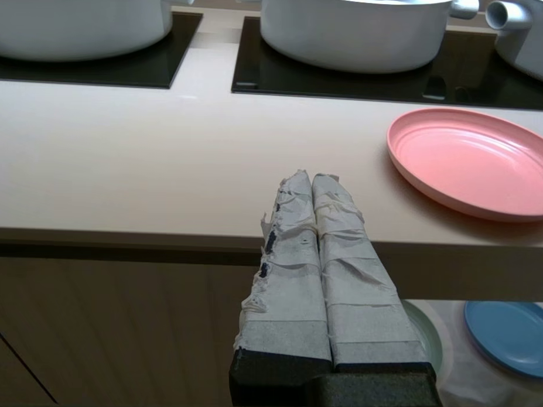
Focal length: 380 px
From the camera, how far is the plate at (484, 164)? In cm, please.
The camera is 42.4 cm from the plate at (484, 164).
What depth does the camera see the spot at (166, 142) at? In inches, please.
Around 16.9 in.
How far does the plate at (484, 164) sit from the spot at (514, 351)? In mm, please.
It comes to 476 mm.
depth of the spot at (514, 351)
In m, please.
Estimated at 0.698 m.
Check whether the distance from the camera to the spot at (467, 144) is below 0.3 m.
no
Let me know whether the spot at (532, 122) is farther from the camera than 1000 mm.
no
